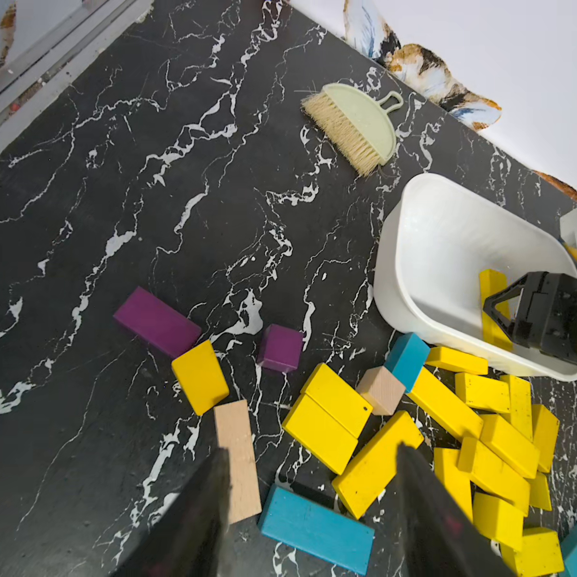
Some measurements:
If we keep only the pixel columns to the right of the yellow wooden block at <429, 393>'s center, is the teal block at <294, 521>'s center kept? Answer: no
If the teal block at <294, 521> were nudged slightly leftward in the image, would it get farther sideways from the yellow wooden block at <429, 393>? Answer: yes
